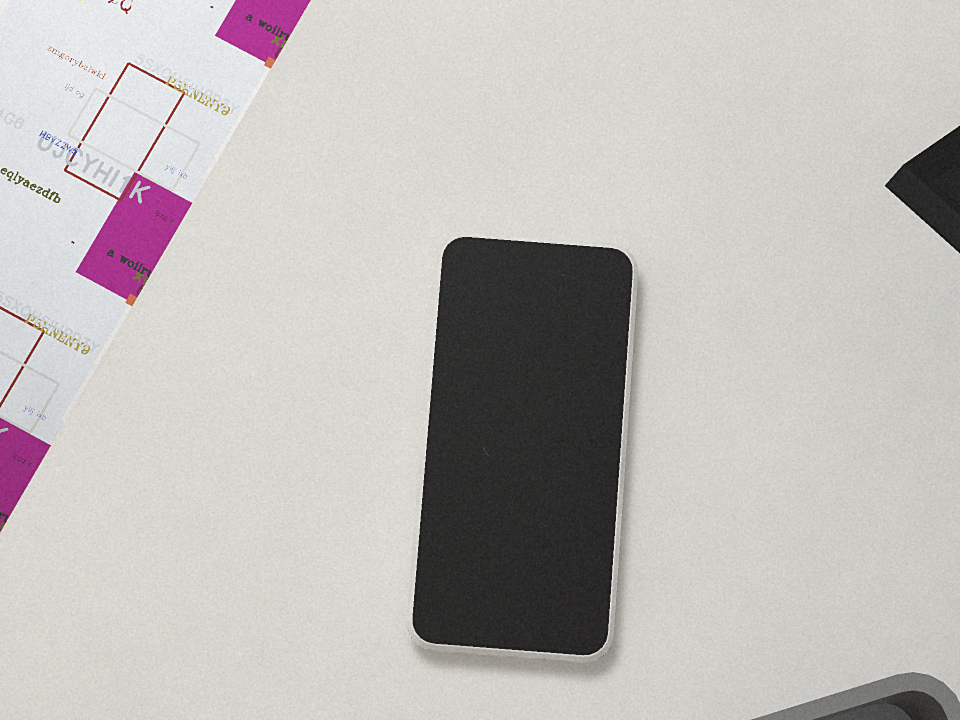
The front-to-back separation from pixel (444, 426) back to pixel (14, 428) is 26.9 inches.
The phone at pixel (523, 448) is at a depth of 35.5 inches.
Measured from the camera, pixel (565, 384) is 35.7 inches away.
The real-world distance between the phone at pixel (523, 448) and pixel (444, 426) is approximately 1.1 inches.
The camera sees pixel (820, 710) at a depth of 32.6 inches.
The distance between the lens and pixel (455, 408) is 35.6 inches.
